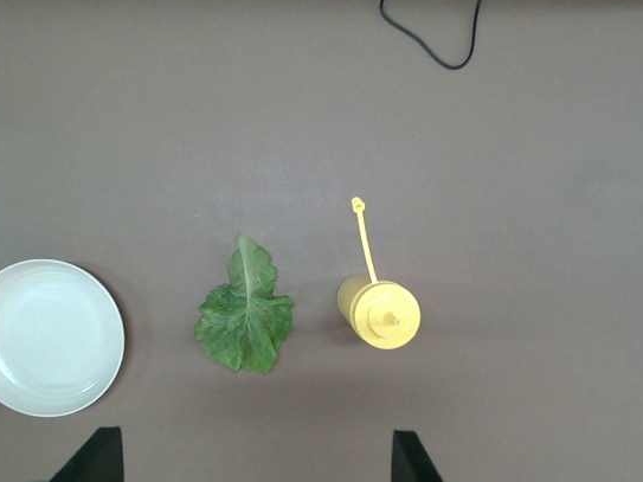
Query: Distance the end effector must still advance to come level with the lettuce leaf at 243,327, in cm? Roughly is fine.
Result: 41 cm
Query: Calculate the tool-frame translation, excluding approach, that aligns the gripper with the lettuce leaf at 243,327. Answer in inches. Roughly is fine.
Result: Left: 2 in, then down: 2 in
